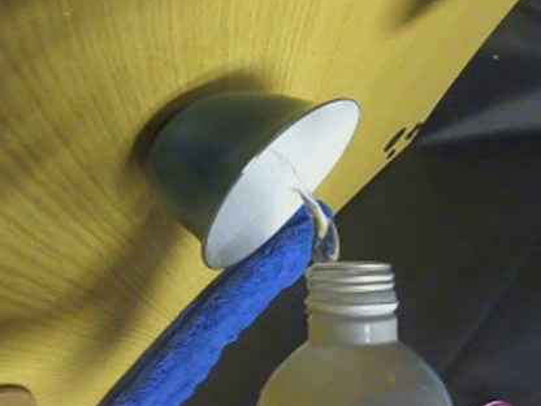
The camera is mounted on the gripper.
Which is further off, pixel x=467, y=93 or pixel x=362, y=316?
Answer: pixel x=467, y=93
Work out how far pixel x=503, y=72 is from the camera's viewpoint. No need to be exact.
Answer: 495 mm
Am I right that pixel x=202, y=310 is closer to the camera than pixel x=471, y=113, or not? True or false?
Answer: true
